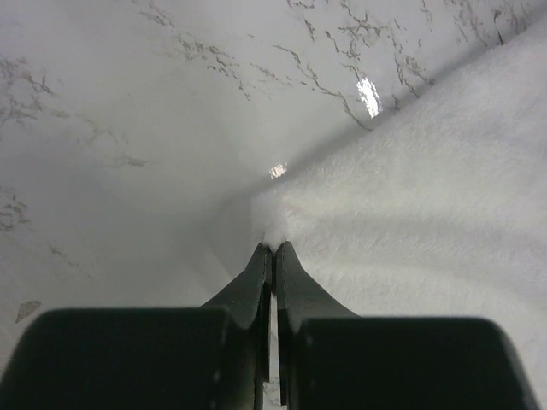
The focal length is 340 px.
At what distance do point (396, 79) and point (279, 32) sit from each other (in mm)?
71

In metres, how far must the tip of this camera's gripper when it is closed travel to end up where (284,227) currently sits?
0.025

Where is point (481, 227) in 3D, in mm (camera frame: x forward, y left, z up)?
(211, -129, -14)

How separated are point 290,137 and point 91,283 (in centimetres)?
11.4

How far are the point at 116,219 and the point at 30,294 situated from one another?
46 millimetres

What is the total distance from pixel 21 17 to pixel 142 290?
4.67 inches

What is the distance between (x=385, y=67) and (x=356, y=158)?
5.3 cm

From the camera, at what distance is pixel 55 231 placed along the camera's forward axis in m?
0.138

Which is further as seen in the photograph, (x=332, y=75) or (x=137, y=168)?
(x=332, y=75)

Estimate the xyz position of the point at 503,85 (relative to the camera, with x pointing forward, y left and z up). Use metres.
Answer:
(0.203, -0.138, 0.074)

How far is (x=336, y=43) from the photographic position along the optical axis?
0.558 feet

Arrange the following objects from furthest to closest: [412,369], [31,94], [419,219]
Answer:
[419,219] > [31,94] > [412,369]

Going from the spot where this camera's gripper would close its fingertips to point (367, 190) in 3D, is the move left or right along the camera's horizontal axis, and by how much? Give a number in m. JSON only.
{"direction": "right", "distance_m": 0.050}

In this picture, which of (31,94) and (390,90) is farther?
(390,90)

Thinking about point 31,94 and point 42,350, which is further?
point 31,94

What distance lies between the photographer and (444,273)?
207mm

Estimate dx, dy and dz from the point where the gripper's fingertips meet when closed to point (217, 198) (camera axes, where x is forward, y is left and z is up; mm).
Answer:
(11, 27, 22)

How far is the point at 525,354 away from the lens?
0.238 meters

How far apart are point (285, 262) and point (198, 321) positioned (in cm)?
7.9

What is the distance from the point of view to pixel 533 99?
0.690 feet

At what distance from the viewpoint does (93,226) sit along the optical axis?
0.143 meters

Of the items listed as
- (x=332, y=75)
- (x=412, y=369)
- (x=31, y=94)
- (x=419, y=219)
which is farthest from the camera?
(x=419, y=219)

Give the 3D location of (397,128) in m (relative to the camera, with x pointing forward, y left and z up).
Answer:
(0.187, -0.067, 0.044)

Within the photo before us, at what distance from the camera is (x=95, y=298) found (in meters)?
0.148

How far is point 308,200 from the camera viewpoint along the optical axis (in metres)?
0.174

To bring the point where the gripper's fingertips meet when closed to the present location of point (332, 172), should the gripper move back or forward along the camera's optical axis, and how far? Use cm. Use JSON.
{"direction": "forward", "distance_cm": 2.7}

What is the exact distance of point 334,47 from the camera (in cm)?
17.0
